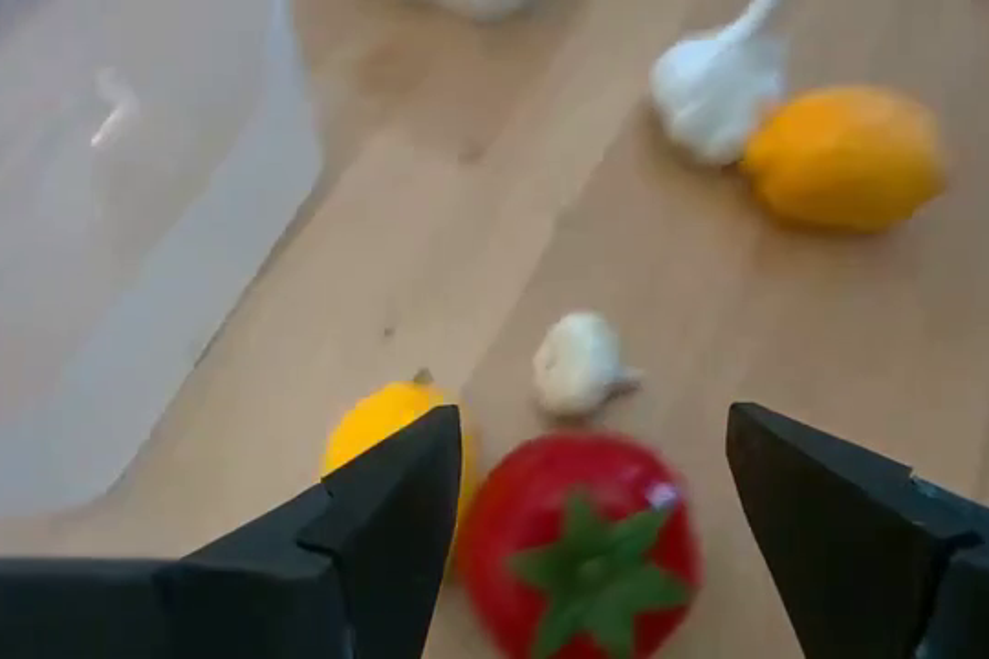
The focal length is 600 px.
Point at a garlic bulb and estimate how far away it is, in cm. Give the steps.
Position in the image: (577, 363)
Edges: (534, 393), (618, 339)
Apparent size = sqrt((618 - 534)^2 + (393 - 339)^2) = 100 px
Physical size ≈ 3.5 cm
Distance = focal length * physical size / apparent size = 600 * 3.5 / 100 = 21.0 cm
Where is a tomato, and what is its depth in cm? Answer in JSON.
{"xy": [577, 551], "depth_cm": 14.4}
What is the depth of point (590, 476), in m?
0.154
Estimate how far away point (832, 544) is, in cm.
7.5
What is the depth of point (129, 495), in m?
0.203
